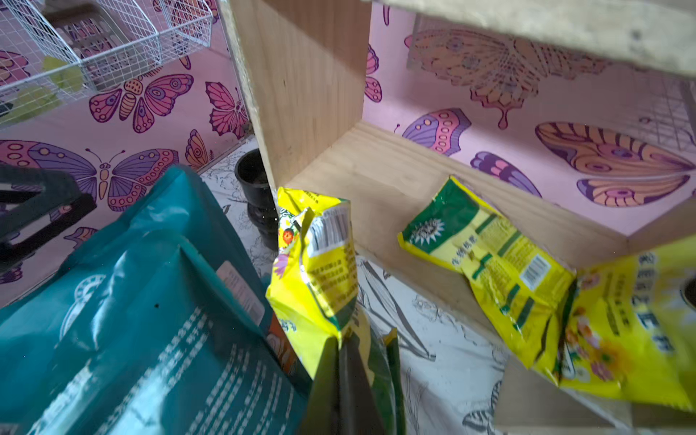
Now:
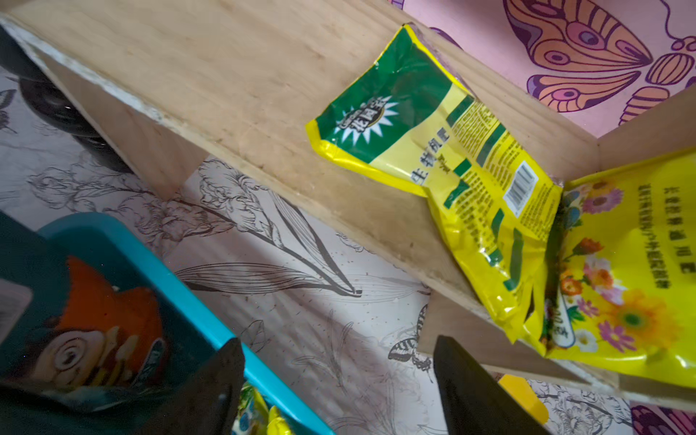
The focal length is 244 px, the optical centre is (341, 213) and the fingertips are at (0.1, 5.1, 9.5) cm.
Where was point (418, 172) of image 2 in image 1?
[456, 260]
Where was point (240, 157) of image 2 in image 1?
[364, 248]
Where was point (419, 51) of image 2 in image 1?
[460, 190]
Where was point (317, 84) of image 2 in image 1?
[401, 210]
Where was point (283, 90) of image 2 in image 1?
[383, 214]
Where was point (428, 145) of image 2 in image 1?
[462, 245]
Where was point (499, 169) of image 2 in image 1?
[516, 259]
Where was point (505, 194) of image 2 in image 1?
[521, 274]
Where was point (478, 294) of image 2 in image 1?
[499, 332]
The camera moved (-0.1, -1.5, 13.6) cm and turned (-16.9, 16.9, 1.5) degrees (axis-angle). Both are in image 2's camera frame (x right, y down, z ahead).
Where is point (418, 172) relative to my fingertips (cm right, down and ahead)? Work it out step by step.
Match in image 1: (456, 260)
Lens distortion: small
Without the rotation = (456, 260) rotated by (16.9, -16.9, -1.5) degrees = (376, 184)
Shift in x = 376 - 418 = -42 px
Pixels from centre = 376 - 341 = 35 px
Depth = (focal length × move right - pixels from centre × move ahead) / shift = (244 × (-0.1) - 35 × 13.6) / (-42) = (-24.4 - 476) / (-42) = -500.4 / (-42) = 11.9 cm
Right of the camera = (x - centre x) × depth / focal length = (418 - 341) × 11.9 / 244 = 3.8 cm
Down from the camera = (y - centre y) × depth / focal length = (172 - 213) × 11.9 / 244 = -2.0 cm
From the fingertips = (right, down, depth) - fingertips = (3.8, -2.0, 11.9) - (0.1, 5.1, 9.5) = (3.7, -7.1, 2.4) cm
Between the fingers? no
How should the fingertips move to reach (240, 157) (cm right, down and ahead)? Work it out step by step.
Match in image 1: (364, 248)
Lens distortion: small
Without the rotation = (364, 248) rotated by (16.9, -16.9, -1.5) degrees = (291, 175)
Shift in x = 291 - 240 = 51 px
Pixels from centre = 291 - 341 = -50 px
Depth = (focal length × move right - pixels from centre × move ahead) / shift = (244 × (-0.1) - (-50) × 13.6) / 51 = (-24.4 - (-680)) / 51 = 655.6 / 51 = 12.9 cm
Right of the camera ≈ -5.3 cm
Down from the camera ≈ -2.8 cm
From the fingertips = (right, down, depth) - fingertips = (-5.3, -2.8, 12.9) - (0.1, 5.1, 9.5) = (-5.4, -7.9, 3.4) cm
Between the fingers? no
